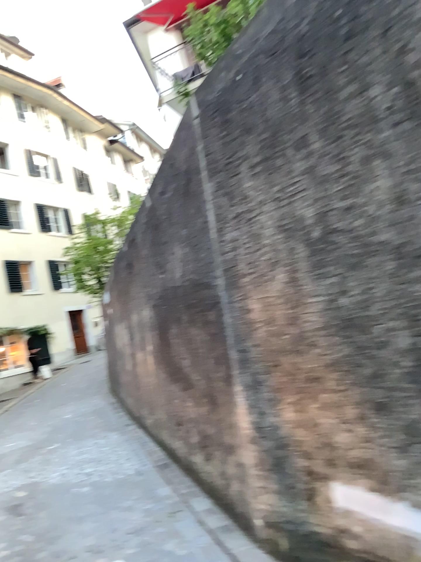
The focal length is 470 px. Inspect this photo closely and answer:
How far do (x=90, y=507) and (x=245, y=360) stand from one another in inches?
90.6

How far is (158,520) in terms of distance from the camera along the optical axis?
11.2ft

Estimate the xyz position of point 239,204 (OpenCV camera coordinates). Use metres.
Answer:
(0.17, -0.40, 2.65)

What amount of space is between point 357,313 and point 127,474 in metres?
3.54

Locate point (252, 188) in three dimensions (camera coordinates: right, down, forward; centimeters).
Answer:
(23, -47, 253)

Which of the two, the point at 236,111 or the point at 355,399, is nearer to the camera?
the point at 355,399

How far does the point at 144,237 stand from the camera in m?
4.99

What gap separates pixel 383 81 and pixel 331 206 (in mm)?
526

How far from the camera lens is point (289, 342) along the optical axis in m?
2.32

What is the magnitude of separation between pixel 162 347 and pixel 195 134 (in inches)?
87.8

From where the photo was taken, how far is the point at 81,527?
11.8ft

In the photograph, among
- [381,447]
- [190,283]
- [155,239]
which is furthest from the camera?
[155,239]

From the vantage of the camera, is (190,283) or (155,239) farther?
(155,239)

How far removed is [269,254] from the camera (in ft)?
7.97

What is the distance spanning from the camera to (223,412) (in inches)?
121

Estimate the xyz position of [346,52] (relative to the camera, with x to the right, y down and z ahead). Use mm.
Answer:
(561, -909, 1911)

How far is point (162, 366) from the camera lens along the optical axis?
4672mm

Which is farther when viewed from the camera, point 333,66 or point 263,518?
point 263,518

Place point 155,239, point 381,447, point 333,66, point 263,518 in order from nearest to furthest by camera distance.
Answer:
point 381,447
point 333,66
point 263,518
point 155,239

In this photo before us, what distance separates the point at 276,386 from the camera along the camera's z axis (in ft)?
7.97

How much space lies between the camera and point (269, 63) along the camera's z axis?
235cm

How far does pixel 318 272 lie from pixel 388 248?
41cm

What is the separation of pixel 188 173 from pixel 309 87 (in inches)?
52.3
